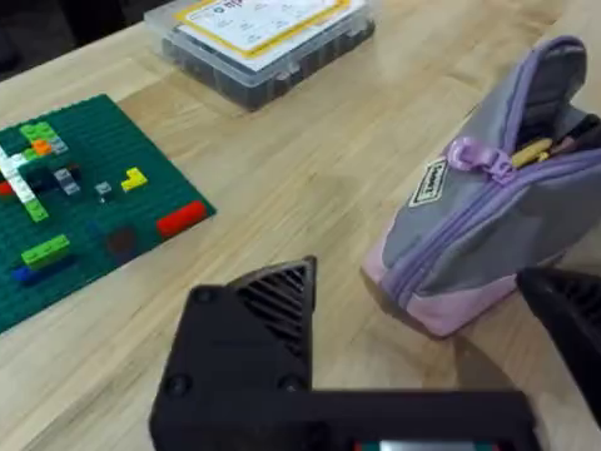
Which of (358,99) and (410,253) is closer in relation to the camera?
(410,253)

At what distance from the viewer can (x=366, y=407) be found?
4.10 inches

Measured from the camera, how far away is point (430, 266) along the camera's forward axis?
0.243 m

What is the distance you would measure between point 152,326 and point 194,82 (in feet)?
0.772

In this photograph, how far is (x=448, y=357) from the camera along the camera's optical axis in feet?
0.861

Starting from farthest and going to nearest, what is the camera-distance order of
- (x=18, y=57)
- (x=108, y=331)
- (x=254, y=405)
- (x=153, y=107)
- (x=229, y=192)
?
(x=18, y=57) > (x=153, y=107) > (x=229, y=192) > (x=108, y=331) > (x=254, y=405)

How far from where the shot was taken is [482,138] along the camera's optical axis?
0.802 ft

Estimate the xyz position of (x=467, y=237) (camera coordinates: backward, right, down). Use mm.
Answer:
(-232, 86, 6)

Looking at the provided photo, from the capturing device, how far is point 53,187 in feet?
1.034

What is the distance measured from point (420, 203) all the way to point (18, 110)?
1.056ft

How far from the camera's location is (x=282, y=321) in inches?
6.21

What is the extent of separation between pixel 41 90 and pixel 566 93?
1.367ft

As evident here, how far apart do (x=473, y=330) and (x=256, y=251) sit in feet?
0.478

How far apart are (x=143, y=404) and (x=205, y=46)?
279mm

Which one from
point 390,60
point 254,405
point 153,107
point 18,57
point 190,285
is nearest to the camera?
point 254,405

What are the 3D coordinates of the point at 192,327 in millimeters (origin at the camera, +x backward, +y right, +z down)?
(-142, -33, 32)

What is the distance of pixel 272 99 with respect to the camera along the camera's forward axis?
1.313 ft

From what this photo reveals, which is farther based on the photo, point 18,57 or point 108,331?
point 18,57

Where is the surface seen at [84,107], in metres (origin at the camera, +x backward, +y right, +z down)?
(-0.374, -0.173, -0.095)

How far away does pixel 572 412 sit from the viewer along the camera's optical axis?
0.808ft

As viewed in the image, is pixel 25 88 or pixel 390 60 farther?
pixel 390 60

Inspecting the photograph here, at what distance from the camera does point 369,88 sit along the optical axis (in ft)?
1.386

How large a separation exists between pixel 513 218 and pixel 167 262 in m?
0.207
